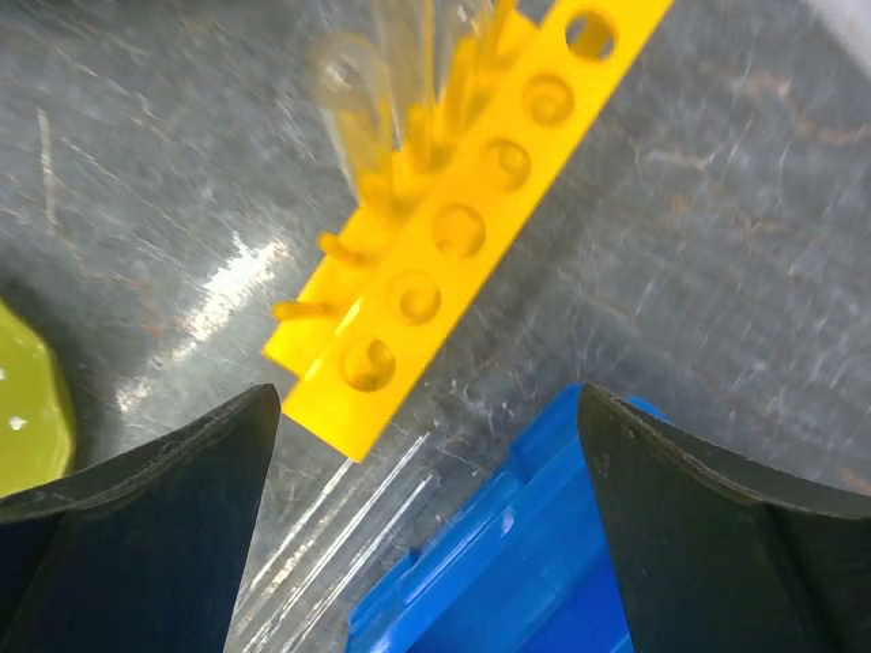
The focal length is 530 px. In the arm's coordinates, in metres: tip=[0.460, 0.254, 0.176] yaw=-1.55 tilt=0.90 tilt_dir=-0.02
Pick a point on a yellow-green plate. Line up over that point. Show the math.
Yellow-green plate: at (37, 438)
Spot straight below the gripper: (419, 386)
Gap right in the picture: about -0.206 m
Gap up in the picture: about -0.034 m
Picture right, in the arm's axes = (cos(yaw), sin(yaw)) = (cos(-1.55), sin(-1.55)) = (0.021, -1.000)
Picture up, in the arm's axes = (-sin(yaw), cos(yaw)) = (1.000, 0.021)
Move = gap right * picture right + gap up * picture up = -0.206 * (0.021, -1.000) + (-0.034) * (1.000, 0.021) = (-0.038, 0.205) m
Goal = tip + move = (0.460, 0.254) + (-0.038, 0.205) = (0.422, 0.459) m
Length of the move = sqrt((-0.038)^2 + 0.205^2) = 0.208 m
Lined up before moving (within 0.02 m)? 0.208 >= 0.02, so no
